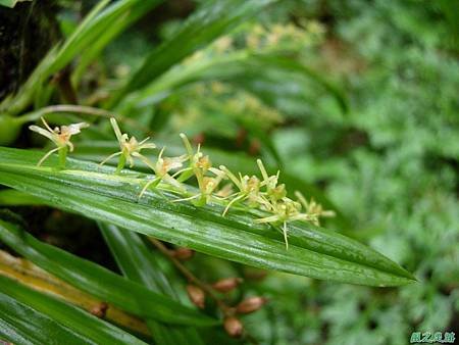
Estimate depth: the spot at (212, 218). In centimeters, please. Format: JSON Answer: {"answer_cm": 12.1}
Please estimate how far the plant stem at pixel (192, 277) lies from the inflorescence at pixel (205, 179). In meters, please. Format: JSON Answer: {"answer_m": 0.038}
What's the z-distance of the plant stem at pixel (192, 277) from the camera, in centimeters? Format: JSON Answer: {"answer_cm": 15.3}
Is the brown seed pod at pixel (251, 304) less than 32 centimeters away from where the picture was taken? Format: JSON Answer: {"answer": true}
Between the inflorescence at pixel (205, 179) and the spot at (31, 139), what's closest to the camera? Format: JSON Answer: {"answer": "inflorescence at pixel (205, 179)"}
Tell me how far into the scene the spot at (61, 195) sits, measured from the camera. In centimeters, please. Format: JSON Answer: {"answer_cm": 12.1}
